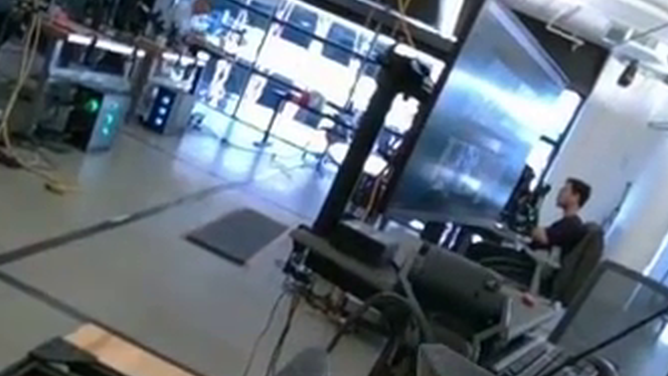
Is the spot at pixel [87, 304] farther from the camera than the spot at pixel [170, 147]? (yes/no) no
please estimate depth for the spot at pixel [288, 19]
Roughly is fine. Depth: 5.6 meters.
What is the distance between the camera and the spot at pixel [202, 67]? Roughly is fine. Approximately 5.8 meters.
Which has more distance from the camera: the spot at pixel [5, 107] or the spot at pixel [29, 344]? I think the spot at pixel [5, 107].
